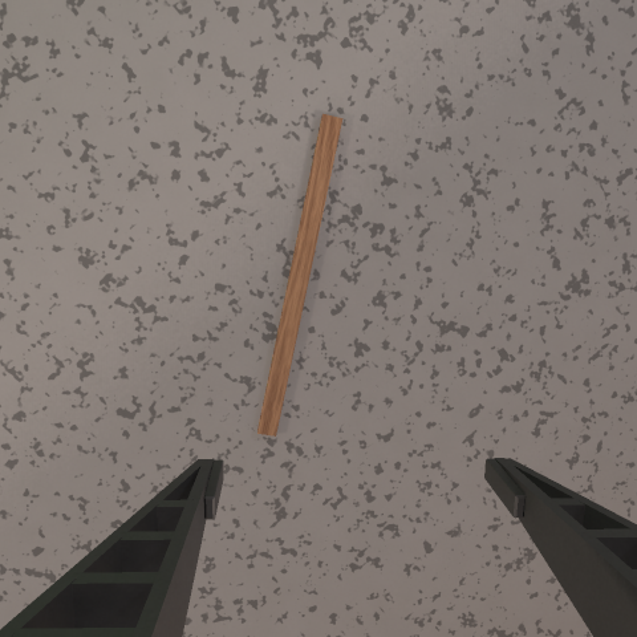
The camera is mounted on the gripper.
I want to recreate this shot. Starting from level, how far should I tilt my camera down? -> 77°
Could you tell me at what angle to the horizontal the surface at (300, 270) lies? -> 0°
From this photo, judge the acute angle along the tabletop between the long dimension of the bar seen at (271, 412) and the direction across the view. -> 78°
